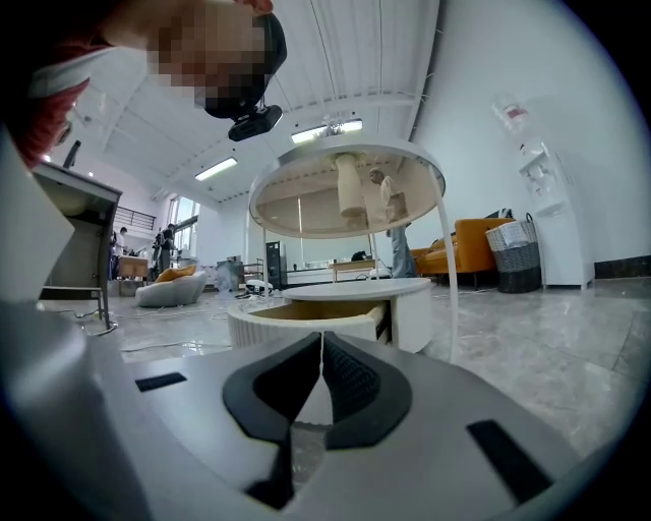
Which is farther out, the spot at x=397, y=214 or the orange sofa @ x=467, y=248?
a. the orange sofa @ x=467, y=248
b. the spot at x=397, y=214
a
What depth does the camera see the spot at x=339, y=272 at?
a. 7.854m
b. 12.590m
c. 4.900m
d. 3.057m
d
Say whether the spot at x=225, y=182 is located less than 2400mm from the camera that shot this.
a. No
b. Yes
a
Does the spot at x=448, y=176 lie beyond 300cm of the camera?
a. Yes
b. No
b
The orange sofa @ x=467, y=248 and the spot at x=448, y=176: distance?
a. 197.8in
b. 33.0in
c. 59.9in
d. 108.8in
c
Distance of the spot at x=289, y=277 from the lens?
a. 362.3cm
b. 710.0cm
a
